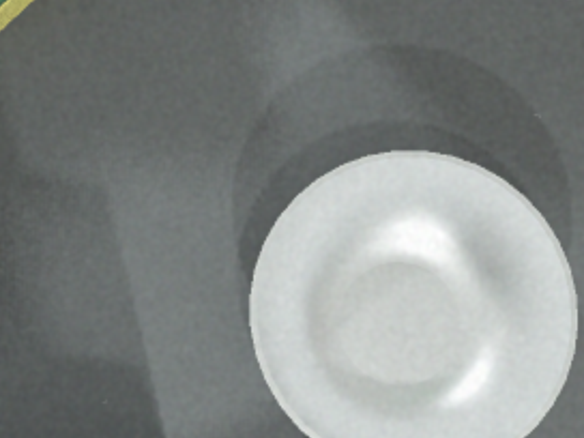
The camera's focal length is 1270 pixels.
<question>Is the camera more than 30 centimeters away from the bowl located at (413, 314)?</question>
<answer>yep</answer>
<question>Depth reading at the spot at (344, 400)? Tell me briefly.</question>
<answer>Maybe 60.1 centimeters.</answer>
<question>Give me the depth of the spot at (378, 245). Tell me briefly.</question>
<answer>Roughly 62.3 centimeters.</answer>
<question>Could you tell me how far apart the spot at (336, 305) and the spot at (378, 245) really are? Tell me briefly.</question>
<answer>It's about 3.7 centimeters.</answer>
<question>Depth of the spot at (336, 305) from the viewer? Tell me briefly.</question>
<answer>It's roughly 61.6 centimeters from the lens.</answer>
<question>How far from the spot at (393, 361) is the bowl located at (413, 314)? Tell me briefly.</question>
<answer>The distance is about 2.5 centimeters.</answer>
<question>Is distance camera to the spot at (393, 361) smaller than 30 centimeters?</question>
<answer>nope</answer>
